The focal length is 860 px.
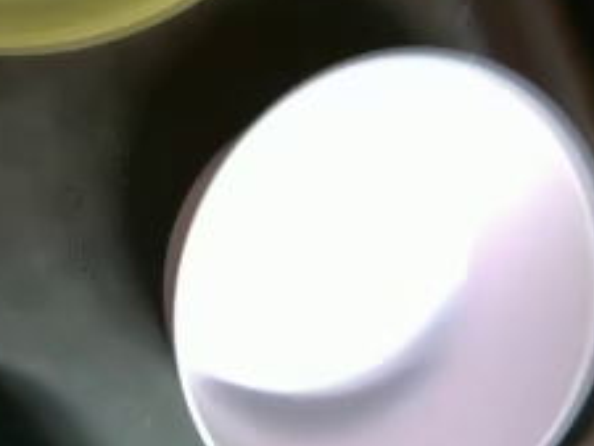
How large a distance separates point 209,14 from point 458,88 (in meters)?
0.068

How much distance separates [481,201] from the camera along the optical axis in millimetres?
256

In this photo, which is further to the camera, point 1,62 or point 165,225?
point 165,225

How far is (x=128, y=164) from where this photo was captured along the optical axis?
22.8 centimetres

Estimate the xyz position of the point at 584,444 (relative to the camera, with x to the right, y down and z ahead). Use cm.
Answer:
(9.6, 7.6, 31.2)

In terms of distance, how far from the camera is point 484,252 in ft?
0.860

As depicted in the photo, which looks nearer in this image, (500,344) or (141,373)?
(141,373)

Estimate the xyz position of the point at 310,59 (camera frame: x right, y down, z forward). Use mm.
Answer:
(2, -46, 249)

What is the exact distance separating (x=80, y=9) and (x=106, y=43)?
0.044 feet

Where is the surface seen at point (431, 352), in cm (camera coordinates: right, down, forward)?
(3.9, 3.9, 26.9)

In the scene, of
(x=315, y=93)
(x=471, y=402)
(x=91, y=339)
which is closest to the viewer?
(x=315, y=93)

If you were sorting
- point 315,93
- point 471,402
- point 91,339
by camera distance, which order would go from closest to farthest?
point 315,93 < point 91,339 < point 471,402

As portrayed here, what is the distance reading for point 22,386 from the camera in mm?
221

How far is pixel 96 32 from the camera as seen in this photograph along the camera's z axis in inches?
8.09

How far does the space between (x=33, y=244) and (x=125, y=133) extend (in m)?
0.039

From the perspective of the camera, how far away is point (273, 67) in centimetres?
24.4

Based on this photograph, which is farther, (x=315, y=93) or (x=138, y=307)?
(x=138, y=307)

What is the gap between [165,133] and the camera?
0.232 metres

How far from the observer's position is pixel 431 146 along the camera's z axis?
24.9cm

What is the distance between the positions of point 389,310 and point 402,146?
51 millimetres

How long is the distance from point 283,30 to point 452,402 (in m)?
0.117

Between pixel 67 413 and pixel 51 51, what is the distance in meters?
0.097

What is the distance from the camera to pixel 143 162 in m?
0.230
